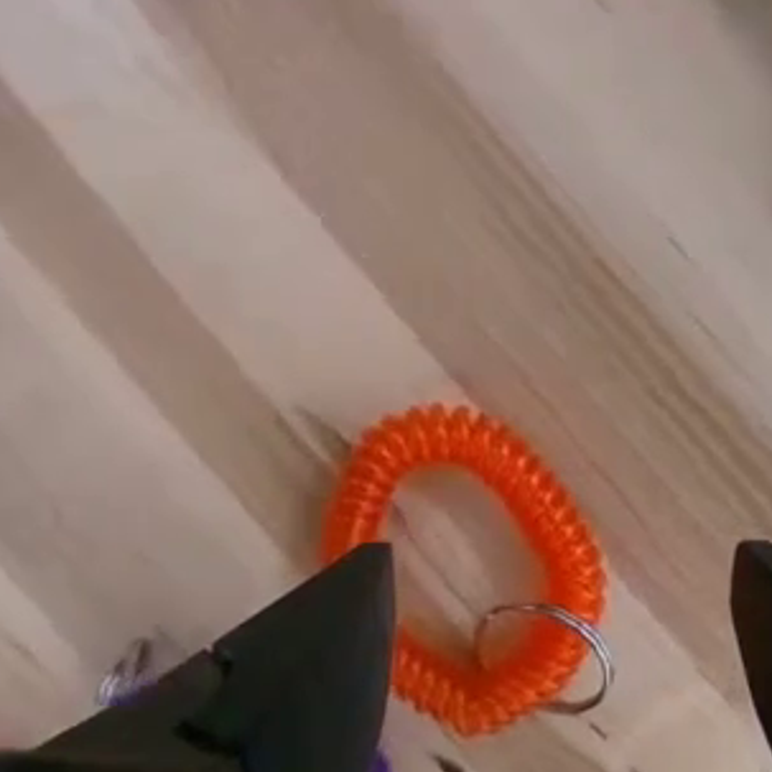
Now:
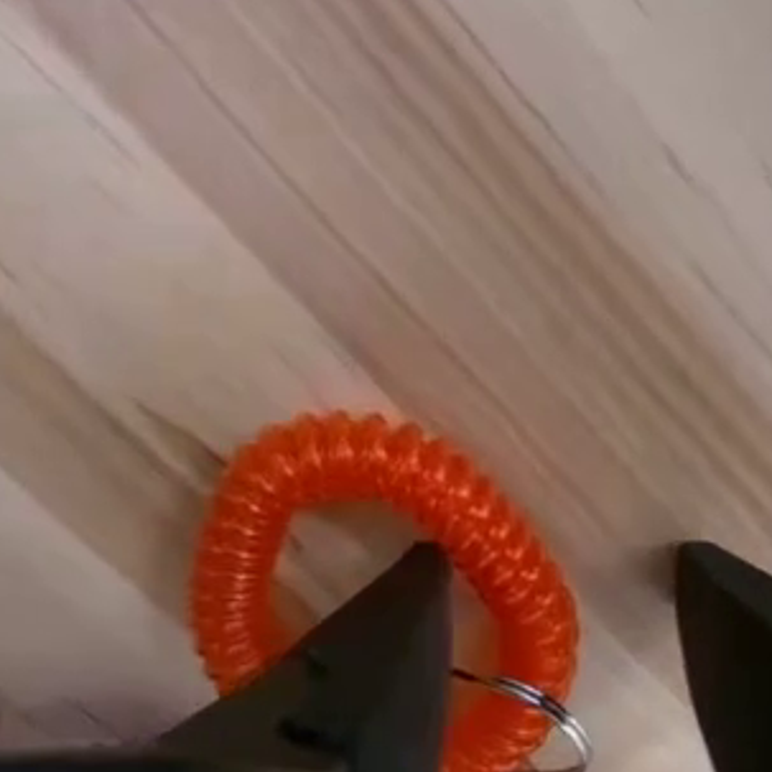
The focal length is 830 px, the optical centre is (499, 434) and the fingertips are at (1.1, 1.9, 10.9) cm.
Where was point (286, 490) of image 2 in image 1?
[394, 466]
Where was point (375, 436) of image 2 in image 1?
[461, 423]
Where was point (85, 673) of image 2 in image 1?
[231, 613]
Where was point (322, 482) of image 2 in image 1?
[420, 460]
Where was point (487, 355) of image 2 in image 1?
[544, 374]
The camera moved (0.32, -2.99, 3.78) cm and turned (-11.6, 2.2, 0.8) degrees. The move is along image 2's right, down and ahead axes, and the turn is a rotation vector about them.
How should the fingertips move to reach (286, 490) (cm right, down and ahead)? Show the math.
In image 1: (394, 466)
Lens distortion: small
Without the rotation = (394, 466) rotated by (11.6, -2.2, -0.8) degrees = (359, 298)
Disparity in y = 298 − 490 = -192 px
Pixels from centre = 298 − 434 = -136 px
Depth = (focal length × move down − pixels from centre × move ahead) / disparity = (830 × (-2.99) − (-136) × 3.78) / (-192) = (-2481.7 − (-514.08)) / (-192) = -1967.62 / (-192) = 10.2 cm
Right of the camera = (x − centre x) × depth / focal length = (286 − 499) × 10.2 / 830 = -2.6 cm
Down from the camera = (y − centre y) × depth / focal length = (490 − 434) × 10.2 / 830 = 0.7 cm
Offset = (right, down, depth) − fingertips = (-2.6, 0.7, 10.2) − (1.1, 1.9, 10.9) = (-3.7, -1.2, -0.7) cm
Between the fingers? maybe
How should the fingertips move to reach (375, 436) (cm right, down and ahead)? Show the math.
In image 1: (461, 423)
Lens distortion: small
Without the rotation = (461, 423) rotated by (11.6, -2.2, -0.8) degrees = (426, 253)
Disparity in y = 253 − 436 = -183 px
Pixels from centre = 253 − 434 = -181 px
Depth = (focal length × move down − pixels from centre × move ahead) / disparity = (830 × (-2.99) − (-181) × 3.78) / (-183) = (-2481.7 − (-684.18)) / (-183) = -1797.52 / (-183) = 9.8 cm
Right of the camera = (x − centre x) × depth / focal length = (375 − 499) × 9.8 / 830 = -1.5 cm
Down from the camera = (y − centre y) × depth / focal length = (436 − 434) × 9.8 / 830 = 0.0 cm
Offset = (right, down, depth) − fingertips = (-1.5, 0.0, 9.8) − (1.1, 1.9, 10.9) = (-2.6, -1.9, -1.1) cm
Between the fingers? no
